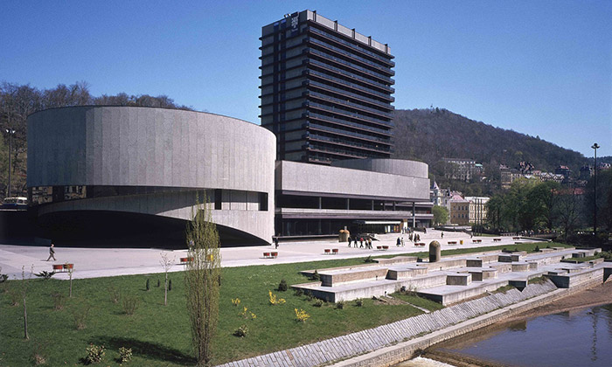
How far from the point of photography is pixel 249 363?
1600 centimetres

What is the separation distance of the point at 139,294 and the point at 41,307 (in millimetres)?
4204

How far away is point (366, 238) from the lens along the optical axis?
70.1 meters

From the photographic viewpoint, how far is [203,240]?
49.6 feet

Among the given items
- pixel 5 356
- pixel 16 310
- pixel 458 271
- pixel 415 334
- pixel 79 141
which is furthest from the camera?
pixel 79 141

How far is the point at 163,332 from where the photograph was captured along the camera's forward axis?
17672 mm

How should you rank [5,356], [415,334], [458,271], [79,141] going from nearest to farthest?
[5,356] → [415,334] → [458,271] → [79,141]

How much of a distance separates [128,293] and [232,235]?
35.4 meters

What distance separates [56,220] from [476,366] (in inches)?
1916

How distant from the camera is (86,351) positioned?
15.3m

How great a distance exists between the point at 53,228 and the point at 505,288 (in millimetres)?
48515

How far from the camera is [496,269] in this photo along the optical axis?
3594 cm

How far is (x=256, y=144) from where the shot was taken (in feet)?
188

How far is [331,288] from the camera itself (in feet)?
84.2

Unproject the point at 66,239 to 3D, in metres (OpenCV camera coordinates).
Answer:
(-27.93, 6.59, 55.00)

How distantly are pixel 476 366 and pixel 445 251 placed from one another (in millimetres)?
35274

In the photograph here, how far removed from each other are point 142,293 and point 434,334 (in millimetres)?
14178

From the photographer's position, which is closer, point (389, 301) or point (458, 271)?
point (389, 301)

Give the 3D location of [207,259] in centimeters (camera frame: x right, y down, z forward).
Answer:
(-313, 243, 1496)

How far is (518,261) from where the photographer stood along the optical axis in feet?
144

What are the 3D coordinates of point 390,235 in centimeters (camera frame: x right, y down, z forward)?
(1421, 876, 7931)

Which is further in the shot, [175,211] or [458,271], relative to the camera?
[175,211]

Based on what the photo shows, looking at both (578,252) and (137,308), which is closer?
(137,308)
